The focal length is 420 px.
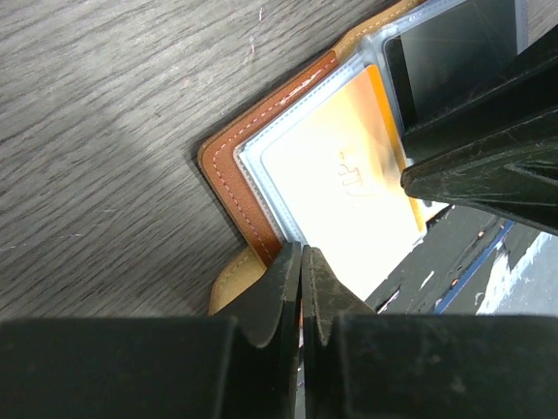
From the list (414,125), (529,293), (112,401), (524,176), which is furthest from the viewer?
(529,293)

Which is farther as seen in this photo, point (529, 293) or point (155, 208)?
point (529, 293)

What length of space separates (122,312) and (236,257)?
0.039 meters

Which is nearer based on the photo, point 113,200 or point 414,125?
point 113,200

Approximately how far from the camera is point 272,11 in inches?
4.84

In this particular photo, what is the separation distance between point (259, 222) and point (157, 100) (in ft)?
0.161

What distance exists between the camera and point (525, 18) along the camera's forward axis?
0.620 ft

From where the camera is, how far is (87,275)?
114mm

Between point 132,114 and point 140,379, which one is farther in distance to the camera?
point 132,114

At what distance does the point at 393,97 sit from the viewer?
15.2 centimetres

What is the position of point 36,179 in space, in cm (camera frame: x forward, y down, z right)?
(10.0, -0.7, -5.6)

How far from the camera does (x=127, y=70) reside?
0.342ft

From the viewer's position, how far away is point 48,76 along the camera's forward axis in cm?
9.5

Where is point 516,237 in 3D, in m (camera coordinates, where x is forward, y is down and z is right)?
(0.289, 0.020, 0.171)

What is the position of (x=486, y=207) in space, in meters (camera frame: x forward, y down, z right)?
(0.151, -0.001, 0.078)

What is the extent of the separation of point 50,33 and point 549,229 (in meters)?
0.166

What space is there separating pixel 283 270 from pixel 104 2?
0.078 meters

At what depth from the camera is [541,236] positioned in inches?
12.61

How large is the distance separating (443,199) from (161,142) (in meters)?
0.103

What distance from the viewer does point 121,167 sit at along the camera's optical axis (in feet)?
0.364

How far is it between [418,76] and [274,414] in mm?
134

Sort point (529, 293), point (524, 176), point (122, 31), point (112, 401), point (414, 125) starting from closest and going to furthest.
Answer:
point (112, 401)
point (122, 31)
point (524, 176)
point (414, 125)
point (529, 293)

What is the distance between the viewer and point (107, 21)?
0.099m
